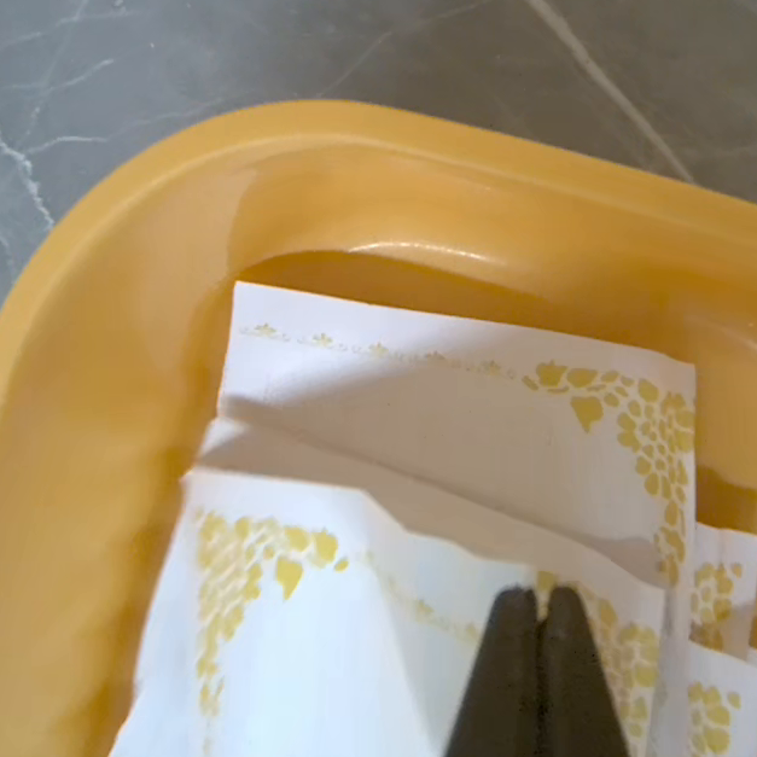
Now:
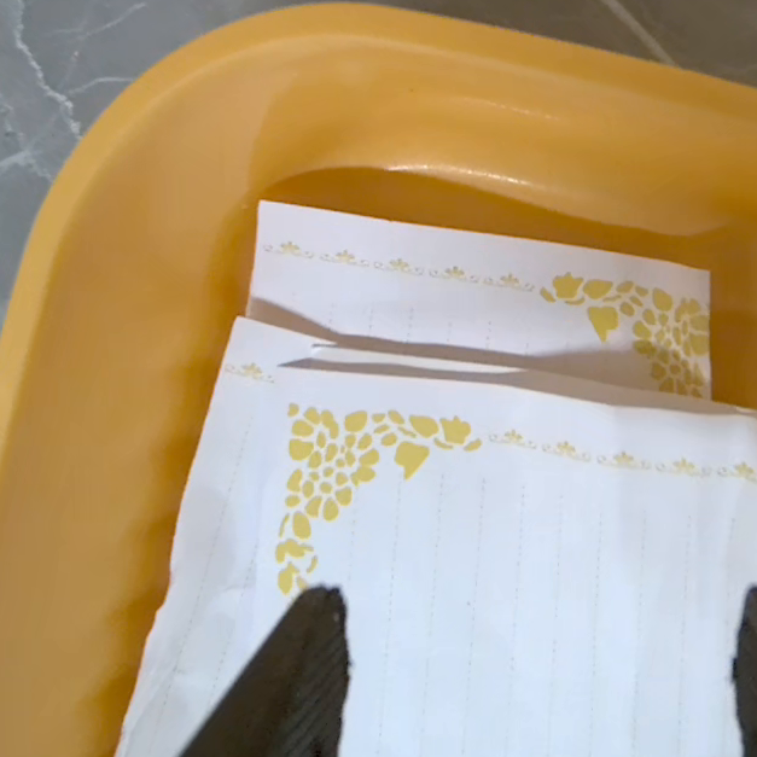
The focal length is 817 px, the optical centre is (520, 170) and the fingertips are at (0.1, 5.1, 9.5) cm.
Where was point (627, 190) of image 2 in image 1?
[613, 281]
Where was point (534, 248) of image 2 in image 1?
[517, 334]
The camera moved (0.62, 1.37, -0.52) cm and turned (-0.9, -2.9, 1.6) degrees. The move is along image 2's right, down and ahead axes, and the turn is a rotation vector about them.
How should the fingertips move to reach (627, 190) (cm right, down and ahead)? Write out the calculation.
In image 1: (613, 281)
Lens distortion: small
With the camera's turn undone = (613, 281) rotated by (0.9, 2.9, -1.6) degrees = (658, 265)
Shift in y = 265 - 190 = 75 px
Pixels from centre = 265 - 170 = 95 px
Depth = (focal length * move down - pixels from centre * move ahead) / shift = (817 * 1.37 - 95 * (-0.52)) / 75 = (1119.29 - (-49.4)) / 75 = 1168.69 / 75 = 15.6 cm
Right of the camera = (x - centre x) * depth / focal length = (627 - 520) * 15.6 / 817 = 2.0 cm
Down from the camera = (y - centre y) * depth / focal length = (190 - 170) * 15.6 / 817 = 0.4 cm
From the fingertips = (right, down, depth) - fingertips = (2.0, 0.4, 15.6) - (0.1, 5.1, 9.5) = (1.9, -4.7, 6.1) cm
Would closing now pinch that exact spot? no
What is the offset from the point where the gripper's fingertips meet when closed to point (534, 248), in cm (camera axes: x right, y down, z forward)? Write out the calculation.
In image 1: (517, 334)
Lens distortion: small
With the camera's turn undone = (517, 334) rotated by (0.9, 2.9, -1.6) degrees = (563, 320)
Shift in y = 320 - 248 = 72 px
Pixels from centre = 320 - 170 = 150 px
Depth = (focal length * move down - pixels from centre * move ahead) / shift = (817 * 1.37 - 150 * (-0.52)) / 72 = (1119.29 - (-78)) / 72 = 1197.29 / 72 = 16.6 cm
Right of the camera = (x - centre x) * depth / focal length = (534 - 520) * 16.6 / 817 = 0.3 cm
Down from the camera = (y - centre y) * depth / focal length = (248 - 170) * 16.6 / 817 = 1.6 cm
From the fingertips = (right, down, depth) - fingertips = (0.3, 1.6, 16.6) - (0.1, 5.1, 9.5) = (0.2, -3.5, 7.1) cm
Would closing now pinch that exact spot? no
